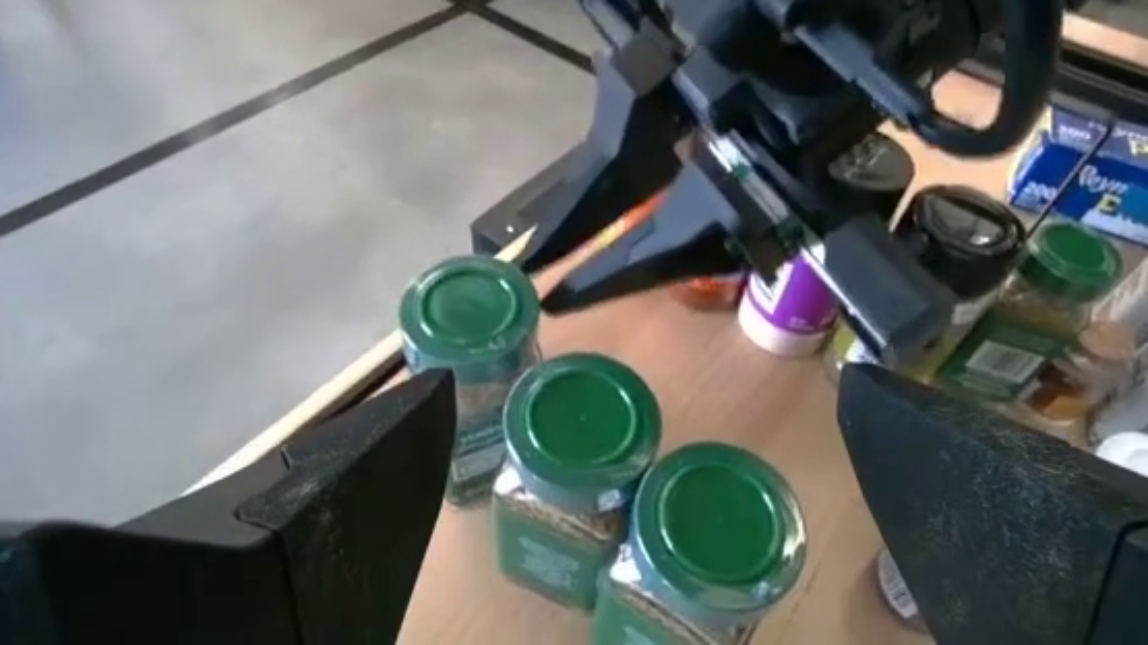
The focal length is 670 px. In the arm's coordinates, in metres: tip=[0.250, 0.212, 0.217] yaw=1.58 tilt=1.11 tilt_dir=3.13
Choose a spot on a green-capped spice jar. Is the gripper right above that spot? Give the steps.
Green-capped spice jar: at (710, 559)
Going straight down, the gripper lands at: (603, 608)
Gap right in the picture ≈ 0.025 m
Gap up in the picture ≈ 0.001 m
Picture right, in the arm's axes = (cos(yaw), sin(yaw)) = (cos(1.58), sin(1.58)) = (-0.009, 1.000)
Picture up, in the arm's axes = (-sin(yaw), cos(yaw)) = (-1.000, -0.009)
Move = gap right · picture right + gap up · picture up = 0.025 · (-0.009, 1.000) + 0.001 · (-1.000, -0.009) = (-0.001, 0.025) m
Goal = tip + move = (0.250, 0.212) + (-0.001, 0.025) = (0.249, 0.237) m
Length of the move = √((-0.001)² + 0.025²) = 0.025 m
Lined up (within 0.02 m)? 0.025 ≥ 0.02, so no
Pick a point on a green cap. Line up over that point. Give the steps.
Green cap: at (1074, 263)
Going straight down, the gripper lands at: (603, 608)
Gap right in the picture ≈ 0.221 m
Gap up in the picture ≈ 0.152 m
Picture right, in the arm's axes = (cos(yaw), sin(yaw)) = (cos(1.58), sin(1.58)) = (-0.009, 1.000)
Picture up, in the arm's axes = (-sin(yaw), cos(yaw)) = (-1.000, -0.009)
Move = gap right · picture right + gap up · picture up = 0.221 · (-0.009, 1.000) + 0.152 · (-1.000, -0.009) = (-0.154, 0.220) m
Goal = tip + move = (0.250, 0.212) + (-0.154, 0.220) = (0.096, 0.432) m
Length of the move = √((-0.154)² + 0.220²) = 0.269 m
Already lined up (within 0.02 m)? 0.269 ≥ 0.02, so no
